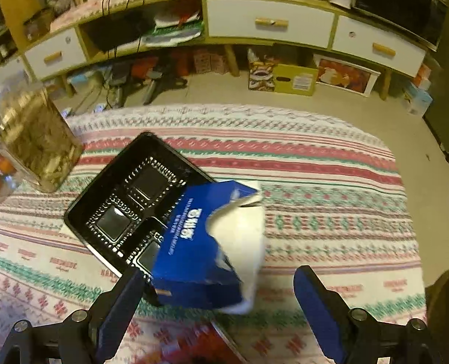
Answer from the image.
Input: The point at (x=260, y=34) — depth, in cm? No need to be exact. Write numbers in words.
Output: seventy-two centimetres
Input: What's the camera depth reading for the point at (x=106, y=284), in cm? No need to be exact. Write numbers in words.
Output: seventeen centimetres
Input: Looking at this photo, is the tilted black tray located at (x=129, y=204) or the torn blue box located at (x=207, y=245) farther from where the picture was taken?
Output: the tilted black tray
Input: Which has the lower depth value, the point at (x=352, y=131) or the point at (x=170, y=188)?
Output: the point at (x=170, y=188)
Input: What depth does the camera see the point at (x=212, y=243) at, in cm? No need to be exact. Write numbers in words.
Output: fourteen centimetres
Input: Estimate depth: the point at (x=290, y=335). Report lengths in cm. No need to be exact. Write numbers in words.
Output: fifteen centimetres
Input: Determine whether the point at (x=248, y=239) is located at a distance greater than 6 centimetres from the camera. Return a boolean.
Output: true
Input: The point at (x=106, y=284) from the torn blue box located at (x=207, y=245), distance, in cm? No need to be exact. Write numbers in words.
Output: twelve centimetres
